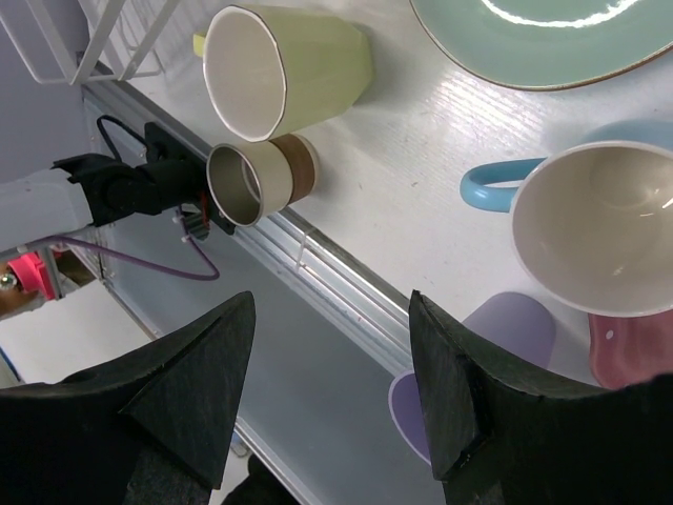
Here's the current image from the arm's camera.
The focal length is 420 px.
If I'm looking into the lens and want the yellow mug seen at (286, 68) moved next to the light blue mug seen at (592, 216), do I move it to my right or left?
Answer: Left.
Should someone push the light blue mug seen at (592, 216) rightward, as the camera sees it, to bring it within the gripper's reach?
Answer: No.
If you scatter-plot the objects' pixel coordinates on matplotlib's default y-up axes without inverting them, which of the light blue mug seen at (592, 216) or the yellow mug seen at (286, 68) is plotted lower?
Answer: The yellow mug.
